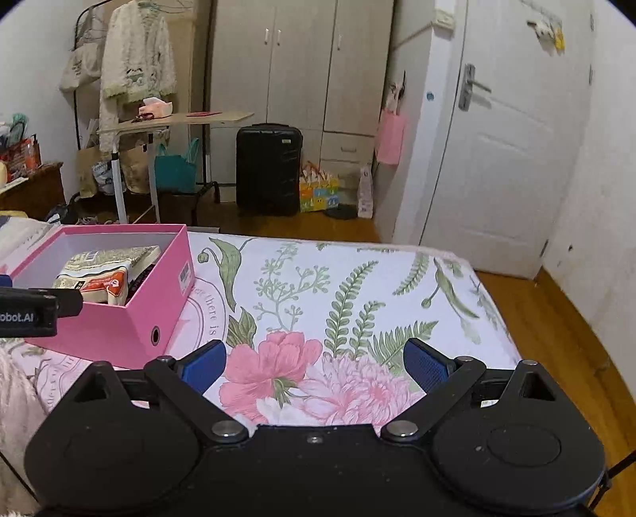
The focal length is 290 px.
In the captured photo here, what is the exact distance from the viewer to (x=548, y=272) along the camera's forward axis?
136.4 cm

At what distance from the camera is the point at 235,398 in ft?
1.032

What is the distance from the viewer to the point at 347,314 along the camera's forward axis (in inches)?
17.79

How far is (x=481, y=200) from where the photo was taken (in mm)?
1277

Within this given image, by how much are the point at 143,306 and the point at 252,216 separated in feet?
4.953

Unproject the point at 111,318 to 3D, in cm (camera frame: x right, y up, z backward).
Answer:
(-22.6, -4.7, -27.6)

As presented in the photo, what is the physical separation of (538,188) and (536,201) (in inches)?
2.81

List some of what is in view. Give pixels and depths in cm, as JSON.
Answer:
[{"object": "floral bedspread", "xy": [358, 286], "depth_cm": 51.3}, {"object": "noodle packet", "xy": [103, 271], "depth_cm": 32.2}, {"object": "box", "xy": [131, 318], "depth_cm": 27.7}]

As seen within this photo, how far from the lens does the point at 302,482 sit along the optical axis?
0.043 m

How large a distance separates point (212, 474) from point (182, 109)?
206.9 cm

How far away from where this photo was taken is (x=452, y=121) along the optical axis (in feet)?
3.560

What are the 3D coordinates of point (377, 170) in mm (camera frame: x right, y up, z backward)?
(402, 656, -1741)

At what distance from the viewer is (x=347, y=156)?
1801mm

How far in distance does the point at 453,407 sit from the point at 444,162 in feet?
4.552

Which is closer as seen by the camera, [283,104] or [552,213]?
[552,213]

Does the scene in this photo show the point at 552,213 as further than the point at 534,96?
Yes

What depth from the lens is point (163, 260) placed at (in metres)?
0.354

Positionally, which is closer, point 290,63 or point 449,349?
point 449,349
